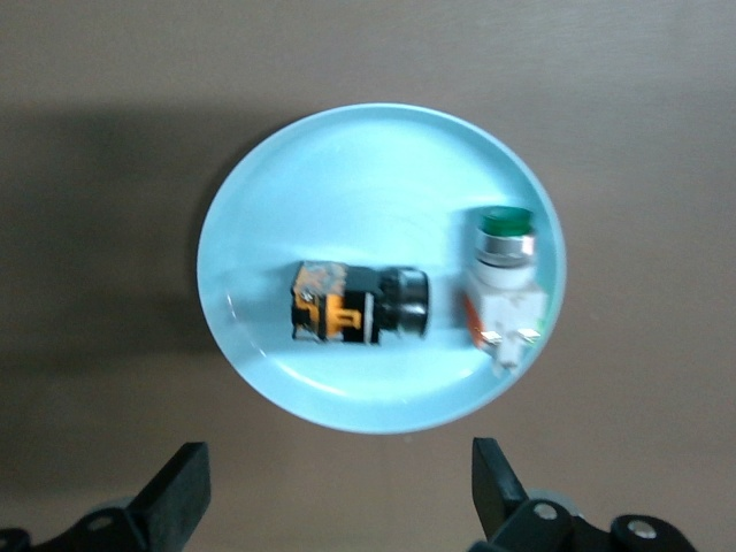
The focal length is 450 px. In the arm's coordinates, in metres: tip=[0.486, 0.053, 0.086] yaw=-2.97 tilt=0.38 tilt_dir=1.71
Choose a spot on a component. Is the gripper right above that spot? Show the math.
Component: at (346, 304)
Going straight down, the gripper lands at: (351, 349)
Offset right in the picture: about -0.001 m
Offset up in the picture: about 0.025 m
Picture right, in the arm's axes = (cos(yaw), sin(yaw)) = (cos(-2.97), sin(-2.97)) = (-0.985, -0.171)
Picture up, in the arm's axes = (-sin(yaw), cos(yaw)) = (0.171, -0.985)
Move = offset right * picture right + offset up * picture up = -0.001 * (-0.985, -0.171) + 0.025 * (0.171, -0.985) = (0.005, -0.024) m
Goal = tip + move = (0.486, 0.053) + (0.005, -0.024) = (0.491, 0.029) m
Distance to move = sqrt(0.005^2 + (-0.024)^2) = 0.025 m
Lined up (within 0.02 m)? 0.025 >= 0.02, so no
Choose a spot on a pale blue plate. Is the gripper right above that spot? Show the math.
Pale blue plate: at (372, 184)
Going straight down, the gripper lands at: (351, 349)
Offset right in the picture: about 0.012 m
Offset up in the picture: about 0.073 m
Picture right, in the arm's axes = (cos(yaw), sin(yaw)) = (cos(-2.97), sin(-2.97)) = (-0.985, -0.171)
Picture up, in the arm's axes = (-sin(yaw), cos(yaw)) = (0.171, -0.985)
Move = offset right * picture right + offset up * picture up = 0.012 * (-0.985, -0.171) + 0.073 * (0.171, -0.985) = (0.001, -0.074) m
Goal = tip + move = (0.486, 0.053) + (0.001, -0.074) = (0.487, -0.021) m
Distance to move = sqrt(0.001^2 + (-0.074)^2) = 0.074 m
Lined up (within 0.02 m)? 0.074 >= 0.02, so no
